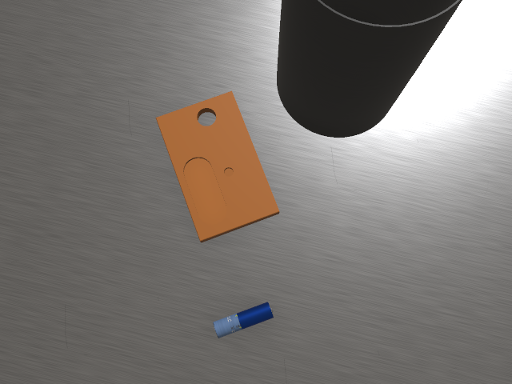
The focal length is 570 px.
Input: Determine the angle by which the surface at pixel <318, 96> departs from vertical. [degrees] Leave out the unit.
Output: 1
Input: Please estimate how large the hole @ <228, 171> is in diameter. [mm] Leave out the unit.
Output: 8
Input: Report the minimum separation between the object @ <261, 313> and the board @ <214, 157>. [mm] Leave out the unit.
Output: 68
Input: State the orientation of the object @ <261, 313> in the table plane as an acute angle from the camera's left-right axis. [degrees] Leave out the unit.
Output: 20
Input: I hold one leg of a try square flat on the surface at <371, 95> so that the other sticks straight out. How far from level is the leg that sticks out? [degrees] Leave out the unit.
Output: 1
